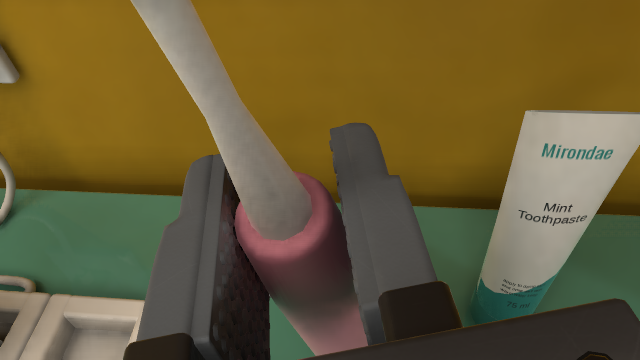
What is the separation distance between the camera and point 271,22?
0.260 meters

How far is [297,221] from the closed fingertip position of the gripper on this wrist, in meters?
0.034

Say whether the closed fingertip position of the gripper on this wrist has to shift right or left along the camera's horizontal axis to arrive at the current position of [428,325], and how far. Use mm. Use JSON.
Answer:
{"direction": "right", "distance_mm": 22}

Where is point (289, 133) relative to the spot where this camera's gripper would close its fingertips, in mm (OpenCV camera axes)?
(-14, -34, 190)

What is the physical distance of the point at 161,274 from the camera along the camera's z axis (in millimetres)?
92

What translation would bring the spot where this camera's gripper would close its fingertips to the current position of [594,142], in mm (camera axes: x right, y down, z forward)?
(108, -18, 48)

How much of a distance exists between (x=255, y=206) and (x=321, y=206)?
0.67 inches

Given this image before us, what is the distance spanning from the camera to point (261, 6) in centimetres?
25.4

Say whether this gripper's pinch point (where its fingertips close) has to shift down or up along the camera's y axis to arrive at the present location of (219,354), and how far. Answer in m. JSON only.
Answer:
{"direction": "down", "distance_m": 0.026}

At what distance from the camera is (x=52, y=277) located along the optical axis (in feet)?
1.059

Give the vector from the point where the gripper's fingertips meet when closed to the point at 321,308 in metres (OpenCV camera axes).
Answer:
(0.007, 0.028, -0.009)

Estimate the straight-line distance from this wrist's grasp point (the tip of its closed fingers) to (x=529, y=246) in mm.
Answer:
136

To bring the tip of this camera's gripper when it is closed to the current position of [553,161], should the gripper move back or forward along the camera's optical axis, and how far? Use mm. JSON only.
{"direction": "forward", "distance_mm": 56}

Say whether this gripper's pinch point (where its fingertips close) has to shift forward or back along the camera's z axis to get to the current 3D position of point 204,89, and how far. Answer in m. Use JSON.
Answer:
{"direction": "back", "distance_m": 0.065}

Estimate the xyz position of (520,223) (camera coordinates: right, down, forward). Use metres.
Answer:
(0.087, 0.019, 0.212)

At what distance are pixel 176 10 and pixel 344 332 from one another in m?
0.110

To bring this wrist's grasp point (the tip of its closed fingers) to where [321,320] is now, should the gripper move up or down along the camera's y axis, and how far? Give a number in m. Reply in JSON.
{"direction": "down", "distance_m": 0.033}

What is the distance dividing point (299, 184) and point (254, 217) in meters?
0.011

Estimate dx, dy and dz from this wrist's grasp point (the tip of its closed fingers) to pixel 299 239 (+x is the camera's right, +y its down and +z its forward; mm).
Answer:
(2, 8, -31)

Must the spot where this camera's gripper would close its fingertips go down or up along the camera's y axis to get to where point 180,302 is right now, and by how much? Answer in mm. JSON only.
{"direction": "down", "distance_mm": 18}
